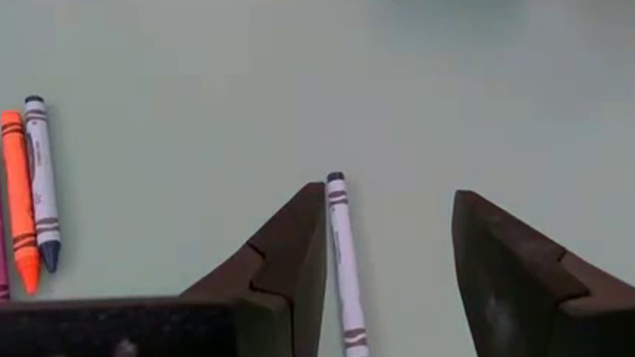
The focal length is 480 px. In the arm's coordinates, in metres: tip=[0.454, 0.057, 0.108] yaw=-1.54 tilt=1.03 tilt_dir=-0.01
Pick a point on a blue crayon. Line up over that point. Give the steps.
Blue crayon: pixel (344, 268)
Spot straight below the gripper: (360, 323)
Offset right in the picture ~ -0.006 m
Offset up in the picture ~ 0.021 m
Picture right, in the arm's axes = (cos(yaw), sin(yaw)) = (cos(-1.54), sin(-1.54)) = (0.031, -1.000)
Picture up, in the arm's axes = (-sin(yaw), cos(yaw)) = (1.000, 0.031)
Move = offset right * picture right + offset up * picture up = -0.006 * (0.031, -1.000) + 0.021 * (1.000, 0.031) = (0.021, 0.007) m
Goal = tip + move = (0.454, 0.057) + (0.021, 0.007) = (0.475, 0.064) m
Length of the move = sqrt(0.021**2 + 0.007**2) = 0.022 m
Lined up before the move (within 0.02 m)? 0.022 >= 0.02, so no
